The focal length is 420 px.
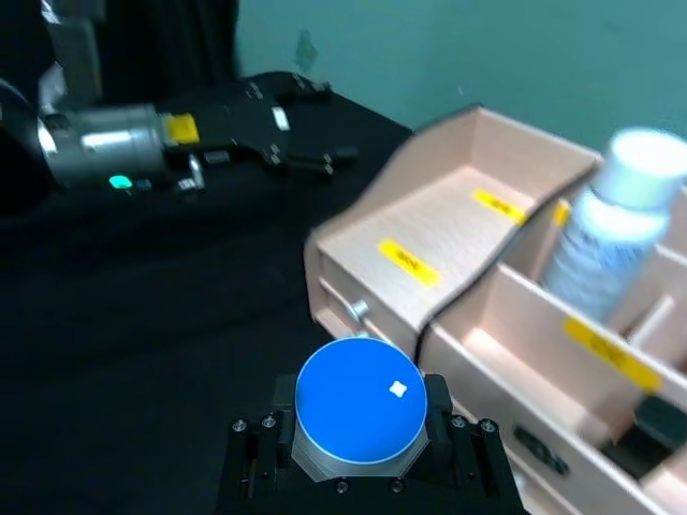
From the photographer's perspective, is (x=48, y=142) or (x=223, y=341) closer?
(x=48, y=142)

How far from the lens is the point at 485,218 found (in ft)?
1.08

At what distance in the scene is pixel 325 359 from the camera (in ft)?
0.53

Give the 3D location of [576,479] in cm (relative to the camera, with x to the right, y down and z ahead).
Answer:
(11.4, 10.6, 20.1)

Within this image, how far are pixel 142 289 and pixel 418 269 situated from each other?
10.24 inches

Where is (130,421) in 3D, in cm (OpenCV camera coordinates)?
(-14.9, 11.6, 29.8)

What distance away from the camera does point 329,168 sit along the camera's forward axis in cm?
33.3

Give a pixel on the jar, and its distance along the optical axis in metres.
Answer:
(362, 402), 0.152 metres

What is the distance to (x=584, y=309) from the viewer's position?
0.777ft

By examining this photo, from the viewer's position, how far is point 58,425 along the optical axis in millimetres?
296

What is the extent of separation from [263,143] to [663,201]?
0.839 ft

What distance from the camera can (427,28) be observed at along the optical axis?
1.745 ft

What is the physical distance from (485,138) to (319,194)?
20.9cm

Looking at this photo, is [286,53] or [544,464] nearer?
[544,464]

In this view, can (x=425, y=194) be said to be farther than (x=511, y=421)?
Yes

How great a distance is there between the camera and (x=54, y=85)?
0.847 ft

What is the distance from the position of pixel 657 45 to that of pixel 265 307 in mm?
407

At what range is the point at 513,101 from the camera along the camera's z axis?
485mm
